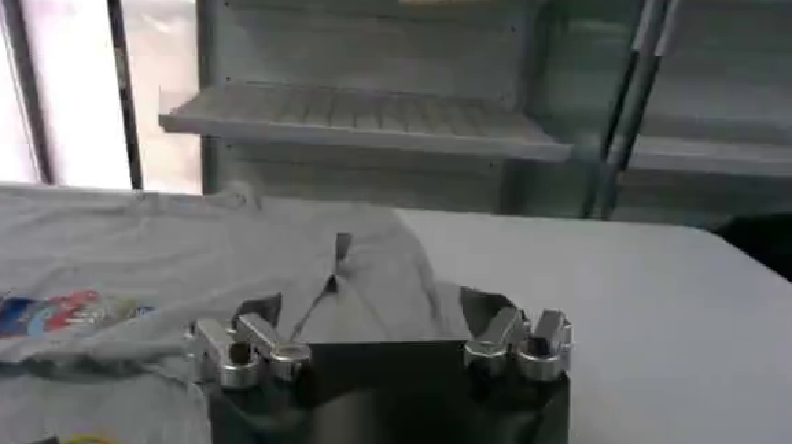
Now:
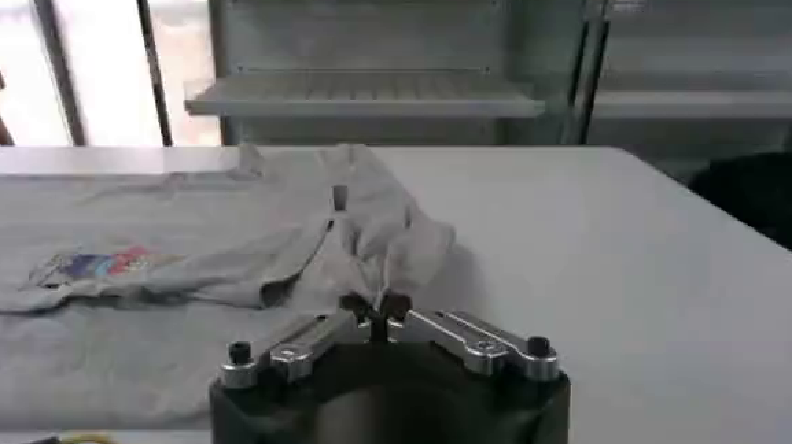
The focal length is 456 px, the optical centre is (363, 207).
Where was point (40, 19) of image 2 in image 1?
[4, 8]
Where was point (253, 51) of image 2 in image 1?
[243, 62]
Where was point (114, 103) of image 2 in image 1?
[84, 107]
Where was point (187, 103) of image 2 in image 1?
[162, 118]
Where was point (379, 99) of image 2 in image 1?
[385, 128]
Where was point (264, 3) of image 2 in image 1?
[259, 10]
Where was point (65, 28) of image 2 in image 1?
[33, 19]
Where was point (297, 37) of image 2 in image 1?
[294, 50]
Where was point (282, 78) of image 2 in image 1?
[274, 95]
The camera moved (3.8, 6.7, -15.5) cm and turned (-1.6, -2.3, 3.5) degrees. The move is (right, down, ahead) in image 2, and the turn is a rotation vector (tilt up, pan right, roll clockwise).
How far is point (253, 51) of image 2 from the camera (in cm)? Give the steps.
In image 1: (243, 62)
Lens distortion: small
Without the rotation = (243, 62) rotated by (1.6, 2.3, -3.5) degrees = (252, 56)
Shift in y = 56 − 51 = 5 px, too small to triangulate
Depth by eye ≈ 144.9 cm
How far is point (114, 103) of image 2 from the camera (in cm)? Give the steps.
In image 1: (84, 107)
Lens distortion: small
Without the rotation = (84, 107) rotated by (1.6, 2.3, -3.5) degrees = (101, 113)
Shift in x = 101 − 114 = -13 px
Pixels from centre = 101 − 363 = -262 px
Depth = (focal length × move right − pixels from centre × move ahead) ÷ shift = (456 × 3.8 − (-262) × (-15.5)) ÷ (-13) = (1732.8 − 4061) ÷ (-13) = -2328.2 ÷ (-13) = 179.1 cm
